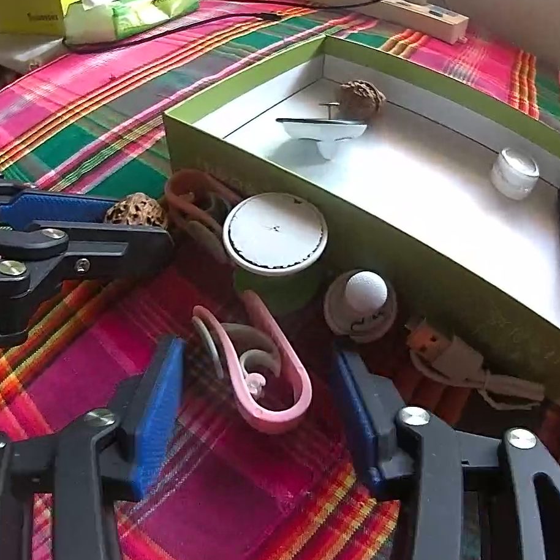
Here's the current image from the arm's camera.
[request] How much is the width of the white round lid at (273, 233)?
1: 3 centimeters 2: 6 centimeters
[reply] 1
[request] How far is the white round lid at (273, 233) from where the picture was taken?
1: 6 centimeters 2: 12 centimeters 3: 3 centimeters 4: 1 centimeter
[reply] 2
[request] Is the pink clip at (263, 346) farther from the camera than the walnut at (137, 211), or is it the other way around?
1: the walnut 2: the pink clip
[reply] 1
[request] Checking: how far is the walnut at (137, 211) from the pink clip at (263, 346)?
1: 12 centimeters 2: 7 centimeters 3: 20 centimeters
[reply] 2
